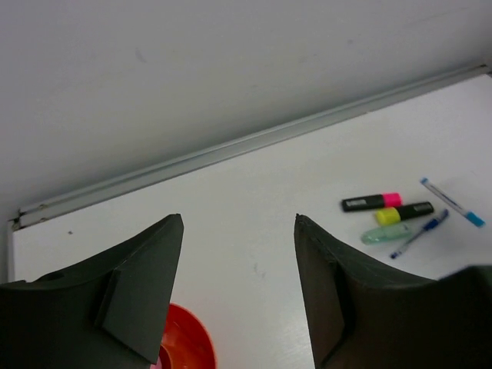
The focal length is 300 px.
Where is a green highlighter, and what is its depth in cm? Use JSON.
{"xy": [397, 231], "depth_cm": 50.5}
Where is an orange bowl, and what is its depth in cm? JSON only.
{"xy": [187, 347], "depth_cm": 37.9}
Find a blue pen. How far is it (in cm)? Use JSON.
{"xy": [444, 214], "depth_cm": 53.5}
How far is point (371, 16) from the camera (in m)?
0.554
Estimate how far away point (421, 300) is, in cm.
4.6
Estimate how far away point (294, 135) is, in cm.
64.0
